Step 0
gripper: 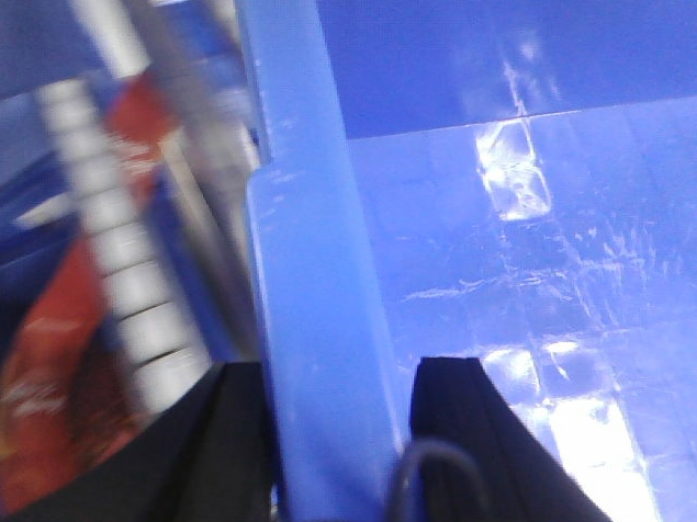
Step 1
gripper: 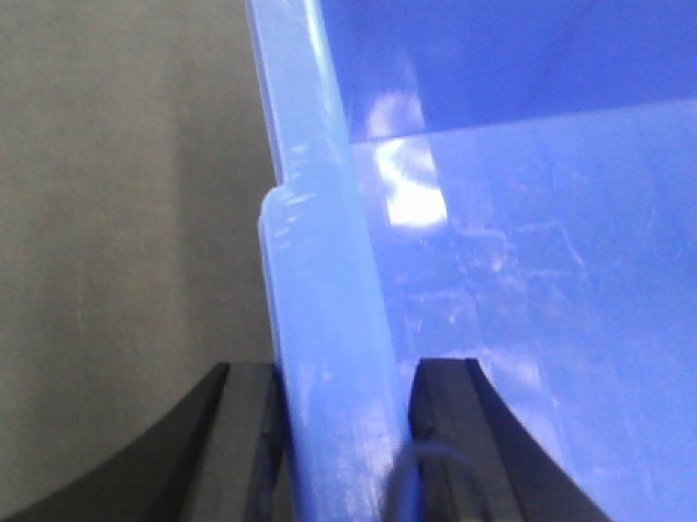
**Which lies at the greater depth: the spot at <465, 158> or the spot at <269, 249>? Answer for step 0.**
The spot at <465, 158>

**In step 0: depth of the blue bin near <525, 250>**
29.4 cm

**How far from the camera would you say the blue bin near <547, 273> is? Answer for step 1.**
28.7 cm

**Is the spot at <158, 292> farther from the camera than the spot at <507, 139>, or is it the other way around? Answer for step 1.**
The spot at <158, 292>

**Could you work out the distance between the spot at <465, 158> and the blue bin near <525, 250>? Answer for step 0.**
6.1 cm

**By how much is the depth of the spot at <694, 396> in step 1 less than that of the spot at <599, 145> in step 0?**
4.5 cm

